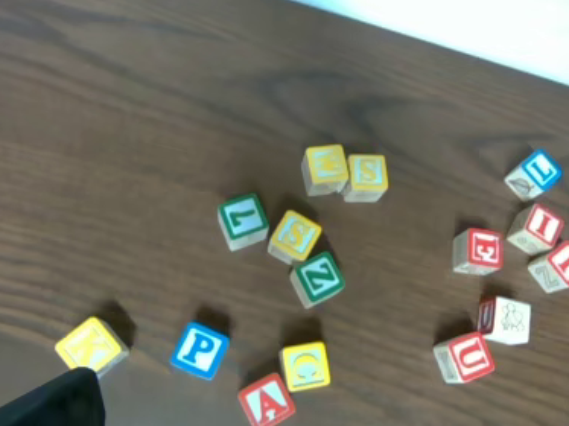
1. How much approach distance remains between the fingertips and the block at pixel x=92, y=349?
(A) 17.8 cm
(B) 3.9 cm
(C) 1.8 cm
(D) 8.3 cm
A
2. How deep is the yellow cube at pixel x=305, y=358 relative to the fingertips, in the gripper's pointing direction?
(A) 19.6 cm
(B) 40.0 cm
A
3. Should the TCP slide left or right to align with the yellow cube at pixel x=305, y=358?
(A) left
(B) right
A
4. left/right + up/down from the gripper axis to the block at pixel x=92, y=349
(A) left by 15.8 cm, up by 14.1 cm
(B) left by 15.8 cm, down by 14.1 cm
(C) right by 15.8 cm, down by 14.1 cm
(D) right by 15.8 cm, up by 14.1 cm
B
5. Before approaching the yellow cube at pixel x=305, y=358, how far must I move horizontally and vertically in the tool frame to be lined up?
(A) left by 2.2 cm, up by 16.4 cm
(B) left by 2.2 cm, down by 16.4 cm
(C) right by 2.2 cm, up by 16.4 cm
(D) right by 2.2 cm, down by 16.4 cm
B
